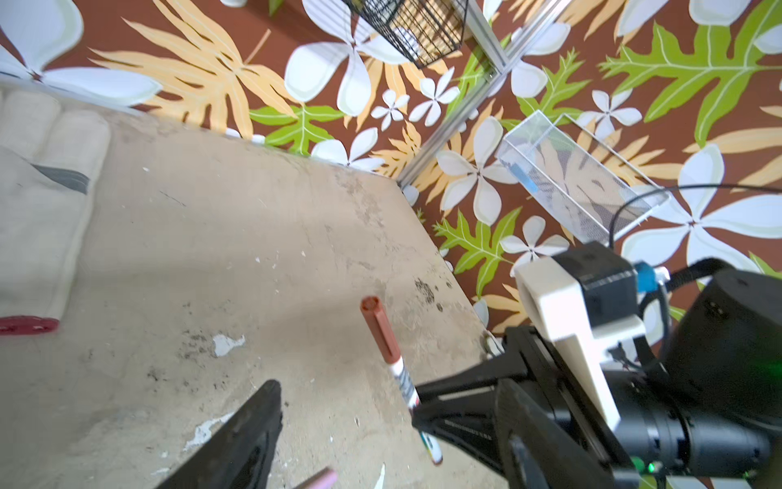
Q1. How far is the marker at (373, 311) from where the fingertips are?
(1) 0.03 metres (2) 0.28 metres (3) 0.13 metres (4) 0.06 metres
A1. (4)

